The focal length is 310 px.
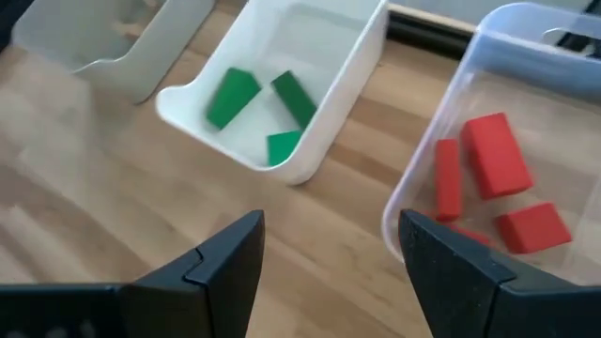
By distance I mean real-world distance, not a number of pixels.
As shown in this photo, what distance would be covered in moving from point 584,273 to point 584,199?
57 mm

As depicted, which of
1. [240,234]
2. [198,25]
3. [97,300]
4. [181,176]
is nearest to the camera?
[97,300]

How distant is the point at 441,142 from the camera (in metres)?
0.241

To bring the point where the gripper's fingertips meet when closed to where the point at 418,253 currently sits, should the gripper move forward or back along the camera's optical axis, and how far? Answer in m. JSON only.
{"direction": "back", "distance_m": 0.019}

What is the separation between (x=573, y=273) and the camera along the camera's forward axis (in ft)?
0.752

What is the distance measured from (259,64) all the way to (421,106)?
0.590ft

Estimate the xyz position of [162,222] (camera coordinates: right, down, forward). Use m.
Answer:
(-0.149, 0.055, 0.314)

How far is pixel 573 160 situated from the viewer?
9.75 inches

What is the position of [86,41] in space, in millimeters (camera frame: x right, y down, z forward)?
(-285, -167, 391)

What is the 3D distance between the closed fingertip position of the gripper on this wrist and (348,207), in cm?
17.3

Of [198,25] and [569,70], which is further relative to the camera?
[198,25]

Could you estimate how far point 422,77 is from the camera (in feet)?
0.977

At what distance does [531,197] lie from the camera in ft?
0.810

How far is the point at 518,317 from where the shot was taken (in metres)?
0.054

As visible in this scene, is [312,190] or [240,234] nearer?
[240,234]

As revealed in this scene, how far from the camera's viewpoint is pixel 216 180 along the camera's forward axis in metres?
0.315

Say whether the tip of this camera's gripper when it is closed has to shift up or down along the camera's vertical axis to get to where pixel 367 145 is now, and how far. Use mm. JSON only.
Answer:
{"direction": "up", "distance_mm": 43}

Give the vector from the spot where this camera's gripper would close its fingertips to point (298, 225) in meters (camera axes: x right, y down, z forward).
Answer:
(-0.018, 0.033, 0.174)

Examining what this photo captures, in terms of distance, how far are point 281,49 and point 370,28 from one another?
5.21 inches

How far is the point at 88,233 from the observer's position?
330mm

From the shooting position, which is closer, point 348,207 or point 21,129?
point 348,207

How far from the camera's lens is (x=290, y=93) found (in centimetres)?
30.4

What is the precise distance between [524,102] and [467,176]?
8.6 centimetres

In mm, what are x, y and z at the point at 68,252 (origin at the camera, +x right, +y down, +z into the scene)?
(-261, 89, 329)

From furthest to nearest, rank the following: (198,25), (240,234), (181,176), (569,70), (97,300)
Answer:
1. (198,25)
2. (181,176)
3. (569,70)
4. (240,234)
5. (97,300)

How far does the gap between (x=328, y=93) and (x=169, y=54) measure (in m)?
0.241

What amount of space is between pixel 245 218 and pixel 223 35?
338 millimetres
